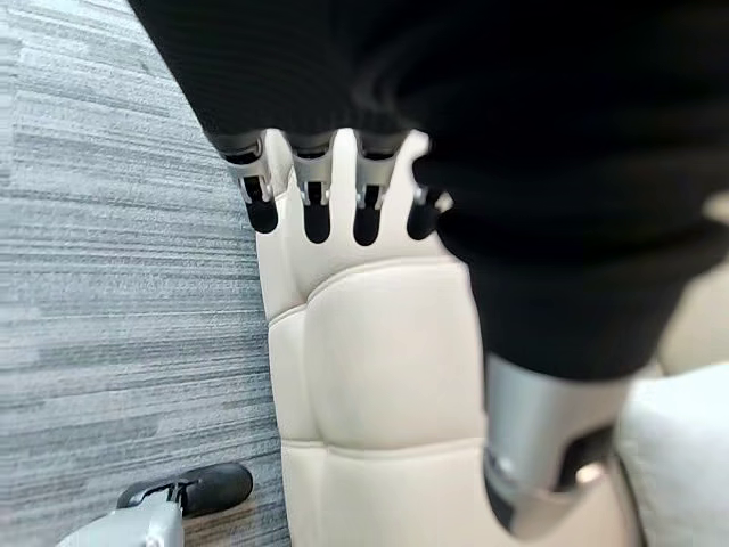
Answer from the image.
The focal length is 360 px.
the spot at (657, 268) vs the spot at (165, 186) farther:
The spot at (165, 186)
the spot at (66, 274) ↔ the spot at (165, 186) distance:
23.4 cm
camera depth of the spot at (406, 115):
6.7 cm
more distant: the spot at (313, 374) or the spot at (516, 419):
The spot at (313, 374)
